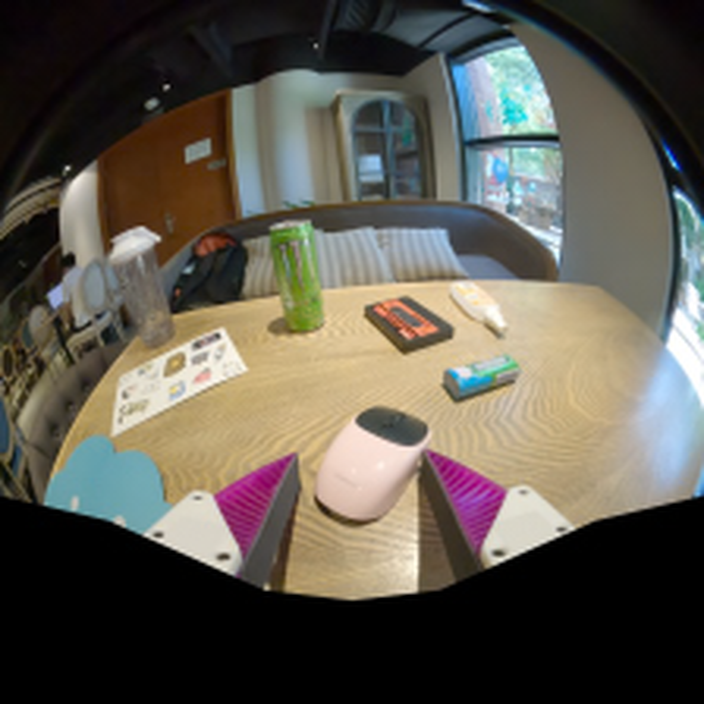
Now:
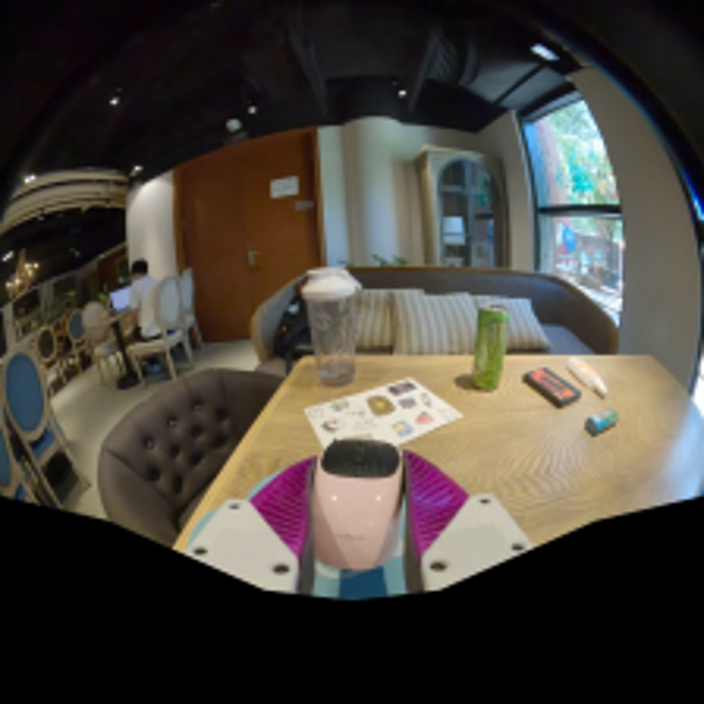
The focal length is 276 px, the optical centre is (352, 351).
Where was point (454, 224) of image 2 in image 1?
[371, 163]
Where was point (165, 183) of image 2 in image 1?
[90, 173]
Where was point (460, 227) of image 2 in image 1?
[378, 165]
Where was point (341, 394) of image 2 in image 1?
[153, 356]
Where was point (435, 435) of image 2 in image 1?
[202, 397]
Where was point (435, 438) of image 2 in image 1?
[200, 401]
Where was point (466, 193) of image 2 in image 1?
[384, 131]
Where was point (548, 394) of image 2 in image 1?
[390, 332]
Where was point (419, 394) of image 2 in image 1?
[217, 346]
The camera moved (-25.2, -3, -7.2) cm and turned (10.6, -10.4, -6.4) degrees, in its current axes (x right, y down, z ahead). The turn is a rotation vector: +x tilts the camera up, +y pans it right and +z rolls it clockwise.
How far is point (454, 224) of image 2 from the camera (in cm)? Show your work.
Match in image 1: (371, 163)
Lens distortion: too large to triangulate
Depth by eye ≈ 231.8 cm
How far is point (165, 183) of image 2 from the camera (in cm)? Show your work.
Match in image 1: (90, 173)
Lens distortion: too large to triangulate
Depth by eye ≈ 236.9 cm
